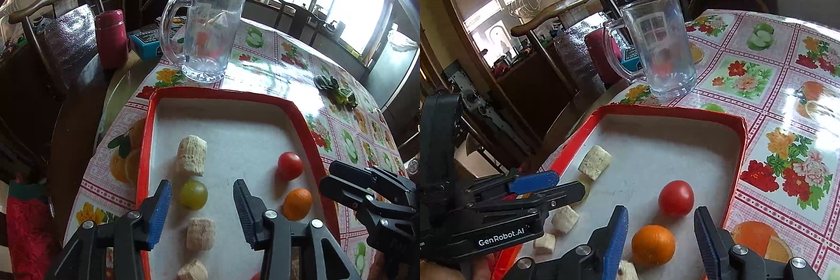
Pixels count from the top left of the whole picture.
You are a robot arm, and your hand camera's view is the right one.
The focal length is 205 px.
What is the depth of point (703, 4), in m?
1.338
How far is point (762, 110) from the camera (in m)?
0.240
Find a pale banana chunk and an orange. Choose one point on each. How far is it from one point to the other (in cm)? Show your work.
Pale banana chunk: at (595, 161), depth ~ 22.6 cm
Orange: at (653, 244), depth ~ 14.5 cm
Gap in the image plane ~ 9.2 cm
Depth gap = 22.6 - 14.5 = 8.1 cm
Straight-line distance = sqrt(gap in the image plane**2 + depth gap**2) = sqrt(9.2**2 + 8.1**2) = 12.3 cm
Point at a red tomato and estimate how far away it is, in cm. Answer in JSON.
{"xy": [676, 198], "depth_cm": 16.8}
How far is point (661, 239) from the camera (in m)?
0.146
